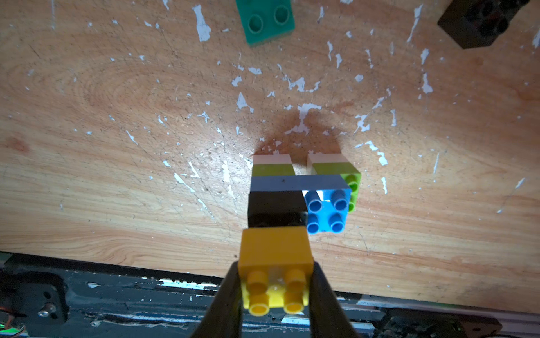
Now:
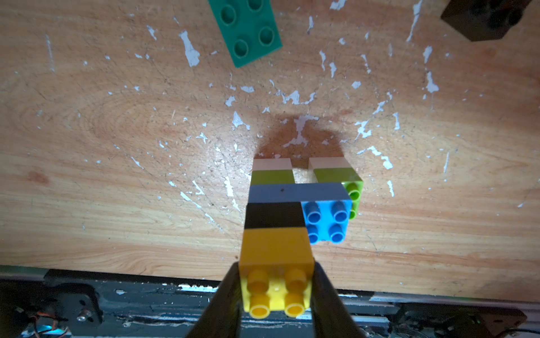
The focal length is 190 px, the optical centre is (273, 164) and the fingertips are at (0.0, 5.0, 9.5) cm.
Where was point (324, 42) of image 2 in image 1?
[333, 33]
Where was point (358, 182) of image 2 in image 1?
[357, 174]
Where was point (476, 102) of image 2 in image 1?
[465, 107]
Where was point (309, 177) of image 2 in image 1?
[309, 171]
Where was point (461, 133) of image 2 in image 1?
[451, 135]
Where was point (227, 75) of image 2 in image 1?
[236, 54]
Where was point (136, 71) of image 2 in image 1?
[143, 39]
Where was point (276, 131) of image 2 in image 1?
[280, 117]
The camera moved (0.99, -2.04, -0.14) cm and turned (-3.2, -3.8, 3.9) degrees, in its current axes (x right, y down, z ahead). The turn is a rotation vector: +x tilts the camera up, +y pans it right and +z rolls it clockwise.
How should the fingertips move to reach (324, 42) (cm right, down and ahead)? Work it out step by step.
Match in image 1: (333, 33)
Lens distortion: small
With the camera's turn undone = (333, 33) rotated by (3.2, 3.8, -3.9) degrees = (340, 9)
Shift in y = 9 - 42 = -33 px
Pixels from centre = 9 - 164 = -155 px
Depth = (focal length * move down - pixels from centre * move ahead) / shift = (190 * (-2.04) - (-155) * (-0.14)) / (-33) = (-387.6 - 21.7) / (-33) = -409.3 / (-33) = 12.4 cm
Right of the camera: about 3.4 cm
Down from the camera: about -7.4 cm
From the fingertips = (right, down, depth) - fingertips = (3.4, -7.4, 12.4) - (0.0, 5.0, 9.5) = (3.4, -12.4, 2.9) cm
Between the fingers? no
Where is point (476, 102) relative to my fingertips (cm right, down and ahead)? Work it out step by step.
Match in image 1: (465, 107)
Lens distortion: small
With the camera's turn undone = (465, 107) rotated by (3.2, 3.8, -3.9) degrees = (492, 76)
Shift in y = 76 - 102 = -26 px
Pixels from centre = 76 - 164 = -88 px
Depth = (focal length * move down - pixels from centre * move ahead) / shift = (190 * (-2.04) - (-88) * (-0.14)) / (-26) = (-387.6 - 12.32) / (-26) = -399.92 / (-26) = 15.4 cm
Right of the camera: about 16.6 cm
Down from the camera: about -4.7 cm
From the fingertips = (right, down, depth) - fingertips = (16.6, -4.7, 15.4) - (0.0, 5.0, 9.5) = (16.6, -9.7, 5.9) cm
Between the fingers? no
